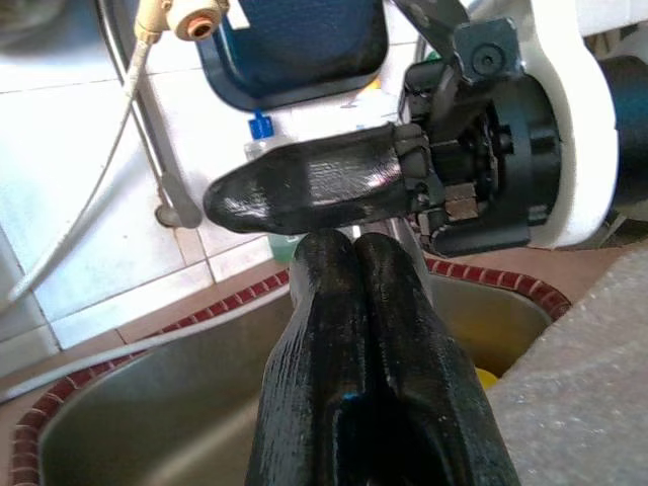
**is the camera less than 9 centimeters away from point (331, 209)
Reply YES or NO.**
NO.

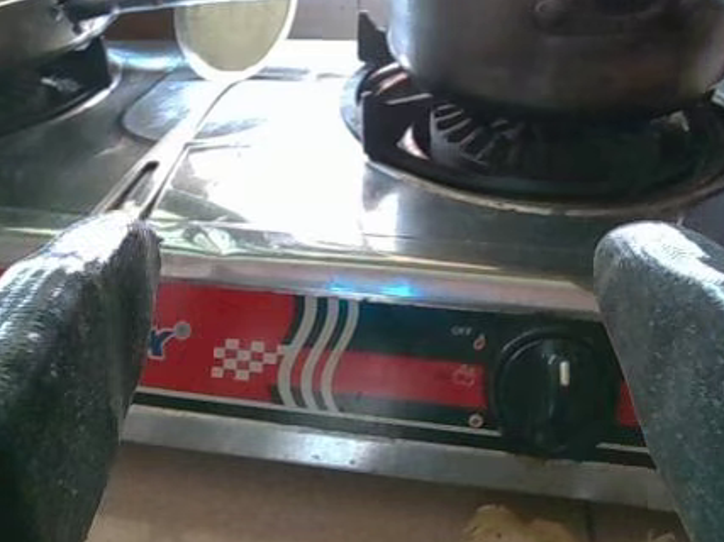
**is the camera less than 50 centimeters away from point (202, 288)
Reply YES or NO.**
YES.

